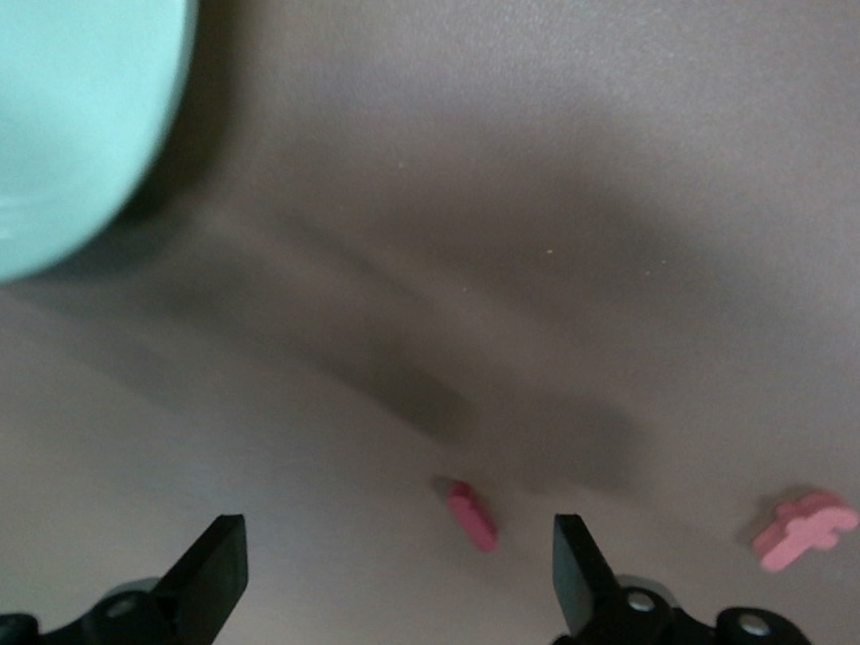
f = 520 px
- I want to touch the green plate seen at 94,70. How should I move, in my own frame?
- Left: 82 mm / up: 134 mm / back: 12 mm
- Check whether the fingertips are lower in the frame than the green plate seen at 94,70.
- Yes
